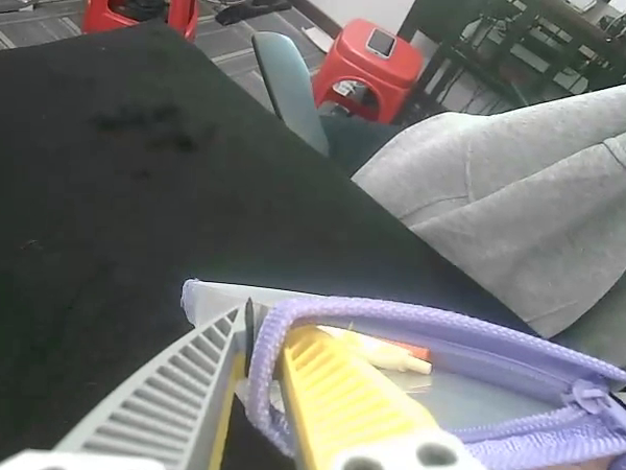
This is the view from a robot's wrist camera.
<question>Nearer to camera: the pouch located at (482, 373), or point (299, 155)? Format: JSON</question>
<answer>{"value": "pouch located at (482, 373)"}</answer>
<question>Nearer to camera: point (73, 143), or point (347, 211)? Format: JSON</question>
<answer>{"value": "point (73, 143)"}</answer>
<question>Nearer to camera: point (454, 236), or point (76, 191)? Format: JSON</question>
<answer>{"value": "point (76, 191)"}</answer>
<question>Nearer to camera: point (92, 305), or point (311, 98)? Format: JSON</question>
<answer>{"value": "point (92, 305)"}</answer>
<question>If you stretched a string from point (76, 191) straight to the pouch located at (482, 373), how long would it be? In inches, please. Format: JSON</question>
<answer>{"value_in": 12.7}</answer>
